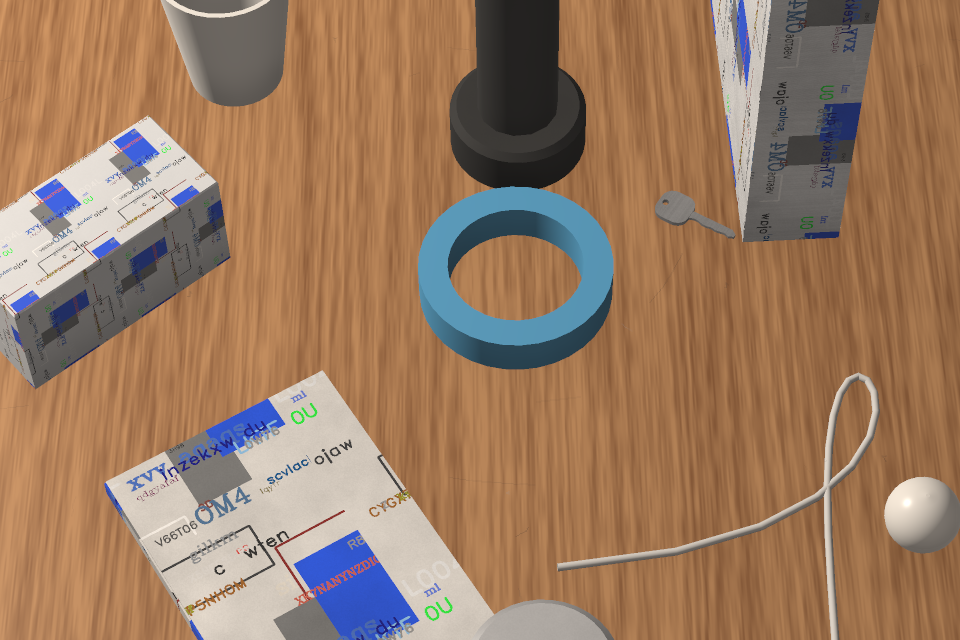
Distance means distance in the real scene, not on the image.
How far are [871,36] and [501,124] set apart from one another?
0.238m

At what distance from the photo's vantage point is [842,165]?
138.5 cm

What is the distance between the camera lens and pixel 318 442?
4.445 ft

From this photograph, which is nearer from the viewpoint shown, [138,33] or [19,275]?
[19,275]

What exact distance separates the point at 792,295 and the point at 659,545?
7.08 inches

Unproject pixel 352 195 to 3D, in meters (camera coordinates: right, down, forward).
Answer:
(-0.074, -0.072, 1.463)

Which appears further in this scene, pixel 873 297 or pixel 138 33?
pixel 138 33

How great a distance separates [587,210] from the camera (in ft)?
4.772

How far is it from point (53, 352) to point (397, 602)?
0.797ft

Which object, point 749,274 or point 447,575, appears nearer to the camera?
point 447,575

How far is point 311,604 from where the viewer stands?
1.299 meters

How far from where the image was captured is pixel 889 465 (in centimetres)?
135.4

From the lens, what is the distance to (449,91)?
4.943ft

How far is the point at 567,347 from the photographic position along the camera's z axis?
1389mm

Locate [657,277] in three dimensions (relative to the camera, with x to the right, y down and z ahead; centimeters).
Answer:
(10.1, -2.4, 142.7)

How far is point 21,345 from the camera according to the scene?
135.5 centimetres

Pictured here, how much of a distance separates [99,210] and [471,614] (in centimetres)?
30.2
